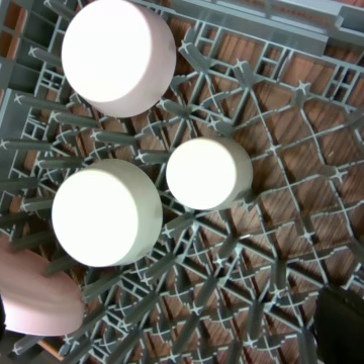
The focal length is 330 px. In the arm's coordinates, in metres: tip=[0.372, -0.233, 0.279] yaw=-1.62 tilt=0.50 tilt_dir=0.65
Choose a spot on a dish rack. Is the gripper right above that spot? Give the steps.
Dish rack: pixel (312, 182)
Spot straight below the gripper: (241, 203)
Gap right in the image ≈ 0.068 m
Gap up in the image ≈ 0.021 m
Image right, in the arm's axes = (cos(yaw), sin(yaw)) = (cos(-1.62), sin(-1.62)) = (-0.049, -0.999)
Image up, in the arm's axes = (-sin(yaw), cos(yaw)) = (0.999, -0.049)
Move = gap right × image right + gap up × image up = 0.068 × (-0.049, -0.999) + 0.021 × (0.999, -0.049) = (0.018, -0.069) m
Goal = tip + move = (0.372, -0.233) + (0.018, -0.069) = (0.390, -0.302) m
Length of the move = √(0.018² + (-0.069)²) = 0.071 m
Lined up (within 0.02 m)? 0.071 ≥ 0.02, so no
